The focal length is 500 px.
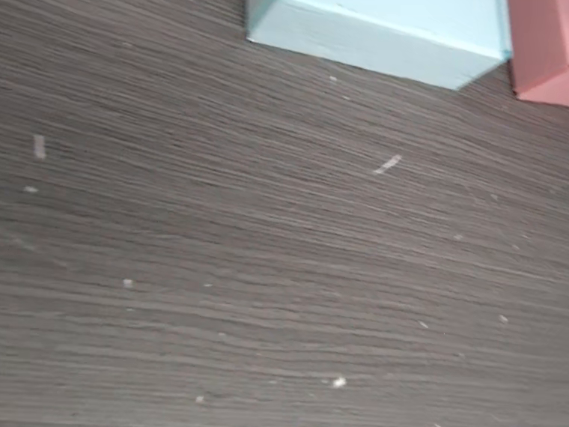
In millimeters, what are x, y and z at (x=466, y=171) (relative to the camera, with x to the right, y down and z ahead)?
(113, -26, 325)

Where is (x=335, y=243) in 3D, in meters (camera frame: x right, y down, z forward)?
(0.027, 0.014, 0.273)

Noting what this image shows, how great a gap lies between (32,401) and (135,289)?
0.185 ft

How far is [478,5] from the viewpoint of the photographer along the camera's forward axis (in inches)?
11.57

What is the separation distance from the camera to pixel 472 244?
31.7 centimetres

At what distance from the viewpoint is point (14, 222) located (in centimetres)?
20.3

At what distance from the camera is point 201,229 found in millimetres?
240

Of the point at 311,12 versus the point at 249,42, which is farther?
the point at 249,42

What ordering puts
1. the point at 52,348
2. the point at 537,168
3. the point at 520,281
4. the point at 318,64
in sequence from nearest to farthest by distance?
the point at 52,348 < the point at 318,64 < the point at 520,281 < the point at 537,168

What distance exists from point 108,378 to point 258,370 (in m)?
0.069

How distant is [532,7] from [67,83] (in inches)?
11.98

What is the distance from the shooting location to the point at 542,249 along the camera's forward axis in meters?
0.344

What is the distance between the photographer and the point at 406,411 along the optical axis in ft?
0.904

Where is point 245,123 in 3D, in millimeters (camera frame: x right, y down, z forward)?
(-21, -44, 259)

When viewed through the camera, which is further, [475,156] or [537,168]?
[537,168]

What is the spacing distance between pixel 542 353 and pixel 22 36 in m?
0.336

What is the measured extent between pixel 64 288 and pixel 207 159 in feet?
0.282

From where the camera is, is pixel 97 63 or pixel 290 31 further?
pixel 290 31

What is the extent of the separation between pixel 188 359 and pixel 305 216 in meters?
0.089

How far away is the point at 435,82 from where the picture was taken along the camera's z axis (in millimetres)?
321

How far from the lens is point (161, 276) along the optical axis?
0.747 ft

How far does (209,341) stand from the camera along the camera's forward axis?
233mm

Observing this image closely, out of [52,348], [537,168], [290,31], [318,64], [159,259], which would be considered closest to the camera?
[52,348]
